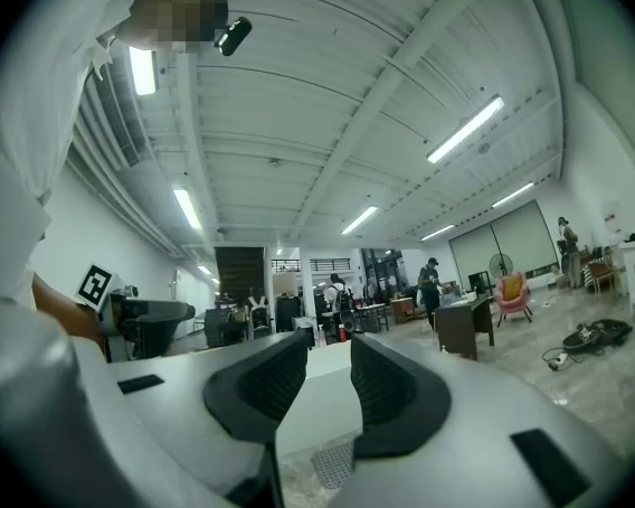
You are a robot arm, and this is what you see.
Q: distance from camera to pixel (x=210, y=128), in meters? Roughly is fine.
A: approx. 1.41 m
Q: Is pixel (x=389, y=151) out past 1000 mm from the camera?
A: yep
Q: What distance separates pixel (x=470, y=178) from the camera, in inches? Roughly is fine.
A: approx. 96 in
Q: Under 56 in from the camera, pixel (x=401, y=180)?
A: nope
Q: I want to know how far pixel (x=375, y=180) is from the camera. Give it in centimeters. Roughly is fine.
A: approx. 258 cm
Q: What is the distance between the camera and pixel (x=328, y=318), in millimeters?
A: approx. 4150 mm
